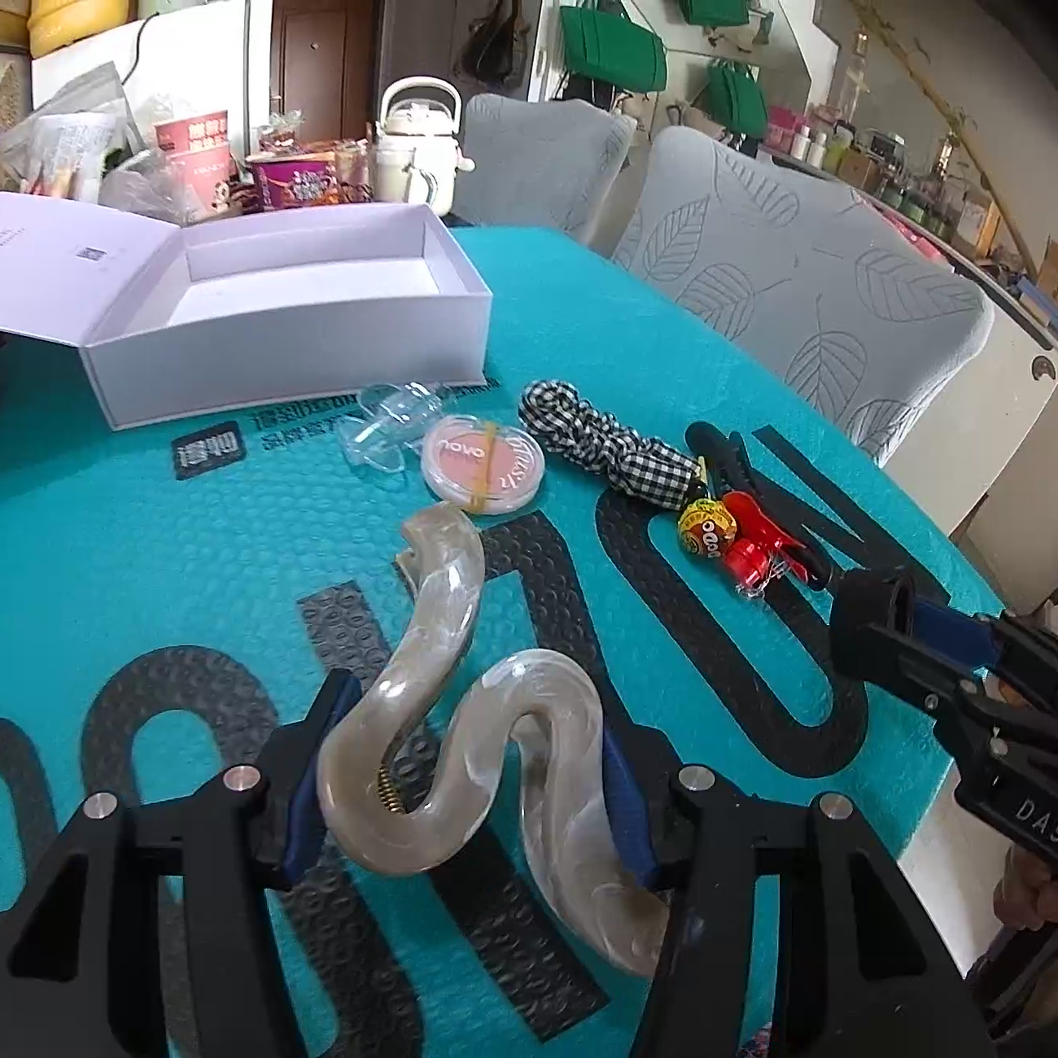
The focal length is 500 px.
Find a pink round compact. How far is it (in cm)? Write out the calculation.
Position in the image: (486, 468)
Edge pixels: (421, 451), (539, 482)
Apparent size = √((539 − 421)² + (482 − 451)²) = 122 px
Actual size ≈ 5.3 cm
Depth = focal length × actual size / apparent size = 500 × 5.3 / 122 = 21.7 cm
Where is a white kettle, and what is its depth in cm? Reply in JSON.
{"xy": [426, 152], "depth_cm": 44.1}
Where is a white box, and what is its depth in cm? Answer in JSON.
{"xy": [187, 291], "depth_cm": 34.1}
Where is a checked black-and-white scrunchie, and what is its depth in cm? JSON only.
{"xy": [644, 468], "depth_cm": 21.5}
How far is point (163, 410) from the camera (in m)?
0.233
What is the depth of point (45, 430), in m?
0.229
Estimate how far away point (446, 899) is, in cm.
11.9
